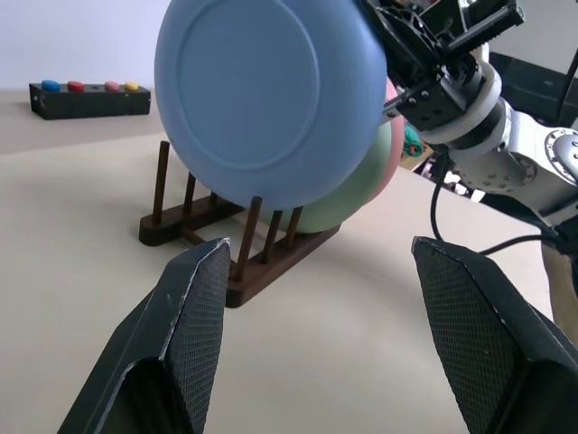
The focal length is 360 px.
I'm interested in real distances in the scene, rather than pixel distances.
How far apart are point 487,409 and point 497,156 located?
25.5 centimetres

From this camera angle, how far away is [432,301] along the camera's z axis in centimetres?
9.3

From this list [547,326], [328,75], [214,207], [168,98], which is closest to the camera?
[547,326]

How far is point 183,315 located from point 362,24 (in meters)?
0.210

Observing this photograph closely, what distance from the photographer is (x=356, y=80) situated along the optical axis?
218mm

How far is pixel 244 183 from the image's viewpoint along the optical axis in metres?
0.268

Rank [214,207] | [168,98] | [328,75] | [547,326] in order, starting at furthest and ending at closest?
[214,207] > [168,98] > [328,75] > [547,326]

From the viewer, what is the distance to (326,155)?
0.237 metres

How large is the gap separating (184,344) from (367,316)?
10.76 inches

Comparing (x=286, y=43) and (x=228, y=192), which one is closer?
(x=286, y=43)

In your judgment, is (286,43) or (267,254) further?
(267,254)

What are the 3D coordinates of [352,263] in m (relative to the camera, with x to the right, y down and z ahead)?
(0.068, 0.048, 0.389)

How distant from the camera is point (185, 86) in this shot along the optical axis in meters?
0.264

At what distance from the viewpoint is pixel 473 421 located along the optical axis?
70 mm

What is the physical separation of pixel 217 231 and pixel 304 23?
22.4cm

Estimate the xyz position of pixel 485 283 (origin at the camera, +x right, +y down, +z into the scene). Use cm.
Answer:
(3.9, 1.3, 7.0)

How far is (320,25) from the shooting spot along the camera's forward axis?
20.9cm

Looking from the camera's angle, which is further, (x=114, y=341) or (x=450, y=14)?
(x=450, y=14)

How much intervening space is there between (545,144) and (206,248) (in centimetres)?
30.1

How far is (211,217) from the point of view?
1.244 ft

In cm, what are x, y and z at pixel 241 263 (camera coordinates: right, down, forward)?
(-3.8, 3.6, 28.6)

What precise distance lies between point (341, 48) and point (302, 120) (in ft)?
0.159

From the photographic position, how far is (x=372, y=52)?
0.218 meters
